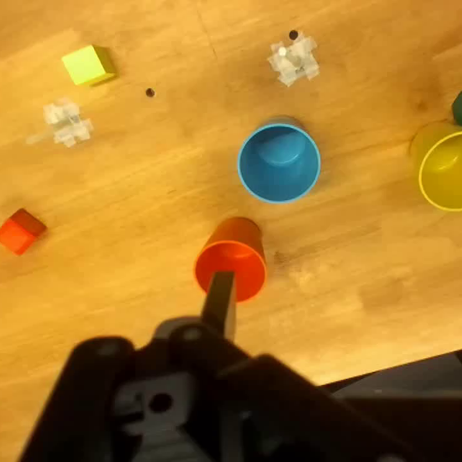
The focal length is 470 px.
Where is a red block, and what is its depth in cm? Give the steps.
Pixel: (19, 231)
Edge pixels: (4, 247), (34, 217)
Size in the image = sqrt((34 - 4)**2 + (247 - 217)**2) = 42 px
True size ~ 4.7 cm
Distance = focal length * true size / size in the image = 470 * 4.7 / 42 = 52.6 cm
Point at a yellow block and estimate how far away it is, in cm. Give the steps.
Pixel: (88, 65)
Edge pixels: (69, 74), (110, 57)
Size in the image = sqrt((110 - 69)**2 + (74 - 57)**2) = 44 px
True size ~ 4.4 cm
Distance = focal length * true size / size in the image = 470 * 4.4 / 44 = 47.0 cm
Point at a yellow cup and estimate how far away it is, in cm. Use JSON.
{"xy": [458, 170], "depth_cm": 50.1}
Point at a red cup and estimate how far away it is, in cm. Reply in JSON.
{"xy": [236, 233], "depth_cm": 49.8}
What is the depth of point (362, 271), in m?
0.58
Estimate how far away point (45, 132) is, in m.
0.52
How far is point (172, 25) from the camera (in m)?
0.47
